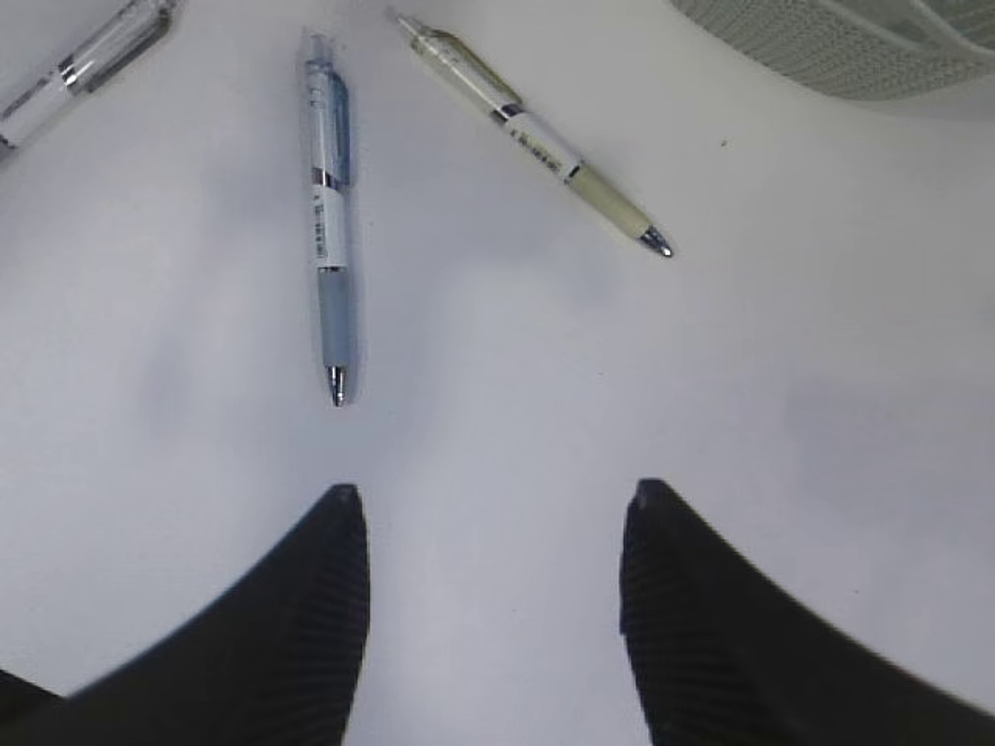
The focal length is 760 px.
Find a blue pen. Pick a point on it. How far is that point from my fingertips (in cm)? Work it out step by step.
Where the fingertips would meet: pixel (491, 502), depth ~ 12.1 cm
Blue pen: pixel (327, 89), depth ~ 30.6 cm
Ahead = object depth - fingertip depth = 30.6 - 12.1 = 18.5 cm
Right of the fingertips ~ -6.8 cm
Down from the fingertips ~ -12.7 cm
Total distance = sqrt(ahead**2 + right**2 + down**2) = sqrt(18.5**2 + (-6.8)**2 + (-12.7)**2) = 23.4 cm
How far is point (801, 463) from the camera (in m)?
0.331
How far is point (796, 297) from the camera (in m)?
0.333
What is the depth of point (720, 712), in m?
0.077
